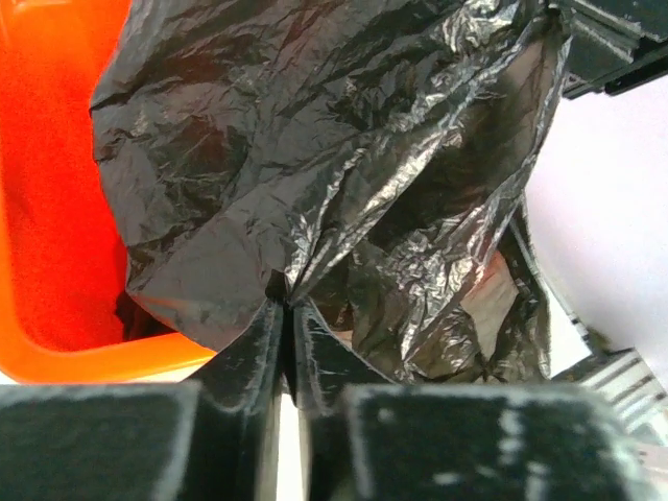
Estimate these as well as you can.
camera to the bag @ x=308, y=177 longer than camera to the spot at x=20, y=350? no
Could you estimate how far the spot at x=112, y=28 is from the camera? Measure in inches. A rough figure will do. 13 inches or so.
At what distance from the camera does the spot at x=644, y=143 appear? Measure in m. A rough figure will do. 0.66 meters.
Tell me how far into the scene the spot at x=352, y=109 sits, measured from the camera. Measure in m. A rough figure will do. It's 0.15 meters away.
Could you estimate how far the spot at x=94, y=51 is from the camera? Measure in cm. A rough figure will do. That's 35 centimeters.
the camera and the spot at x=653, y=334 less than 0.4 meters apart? no
